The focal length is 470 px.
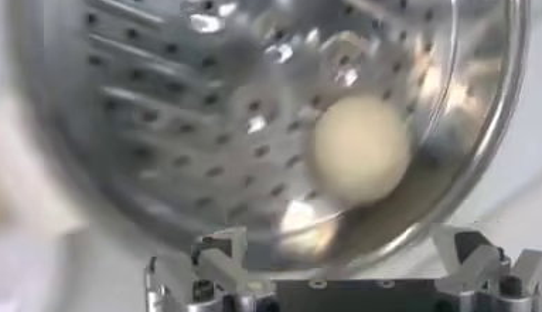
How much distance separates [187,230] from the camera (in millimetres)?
311

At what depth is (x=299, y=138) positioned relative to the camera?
34.0cm

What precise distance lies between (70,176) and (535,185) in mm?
544

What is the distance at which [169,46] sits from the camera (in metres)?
0.302

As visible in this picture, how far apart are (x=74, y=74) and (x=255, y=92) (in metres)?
0.112

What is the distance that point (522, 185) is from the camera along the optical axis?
567 mm

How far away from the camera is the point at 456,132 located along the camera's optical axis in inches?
12.66

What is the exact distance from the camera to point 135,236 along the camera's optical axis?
0.886 ft

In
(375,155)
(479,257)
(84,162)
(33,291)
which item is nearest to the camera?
(479,257)

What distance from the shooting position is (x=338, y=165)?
12.39 inches

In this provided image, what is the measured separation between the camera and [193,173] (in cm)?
32.6

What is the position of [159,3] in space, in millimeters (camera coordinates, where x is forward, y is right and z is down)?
(294, -68, -94)

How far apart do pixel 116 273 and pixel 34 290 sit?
6.8 cm

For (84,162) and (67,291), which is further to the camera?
(67,291)

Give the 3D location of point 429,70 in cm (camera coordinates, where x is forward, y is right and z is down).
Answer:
(34.5, 12.2, -6.5)

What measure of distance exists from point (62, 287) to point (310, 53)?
32.1 cm

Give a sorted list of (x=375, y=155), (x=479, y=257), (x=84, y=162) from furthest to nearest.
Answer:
1. (x=375, y=155)
2. (x=84, y=162)
3. (x=479, y=257)

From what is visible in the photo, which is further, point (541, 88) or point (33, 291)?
point (541, 88)

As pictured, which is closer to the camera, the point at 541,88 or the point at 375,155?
the point at 375,155

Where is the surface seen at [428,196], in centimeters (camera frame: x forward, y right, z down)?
(30.7, 10.5, 2.7)

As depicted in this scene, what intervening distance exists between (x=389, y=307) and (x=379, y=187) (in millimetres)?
176

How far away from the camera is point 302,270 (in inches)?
12.01

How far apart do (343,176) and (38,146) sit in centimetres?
18.0
